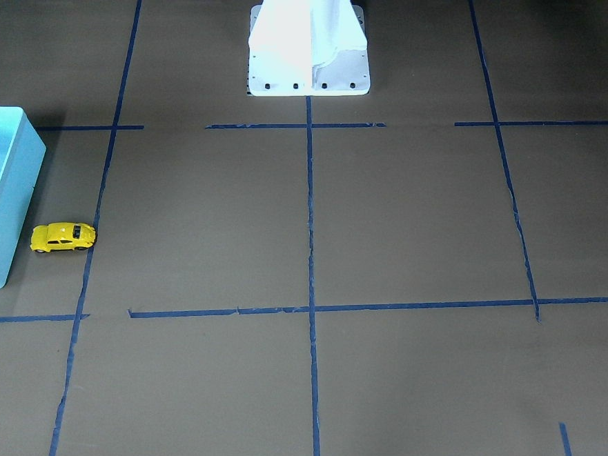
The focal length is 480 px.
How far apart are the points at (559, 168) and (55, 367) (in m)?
1.001
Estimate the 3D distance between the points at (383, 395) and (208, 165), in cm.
55.2
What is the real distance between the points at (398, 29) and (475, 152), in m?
0.375
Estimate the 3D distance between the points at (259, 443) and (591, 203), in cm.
76.9
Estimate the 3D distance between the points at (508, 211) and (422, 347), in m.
0.327
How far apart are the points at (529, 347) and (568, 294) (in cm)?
13.4
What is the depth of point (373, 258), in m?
0.881
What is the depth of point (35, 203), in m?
0.894
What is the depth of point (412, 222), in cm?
91.5
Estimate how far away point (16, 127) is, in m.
0.860
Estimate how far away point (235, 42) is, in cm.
108.1
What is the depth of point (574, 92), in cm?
106.8
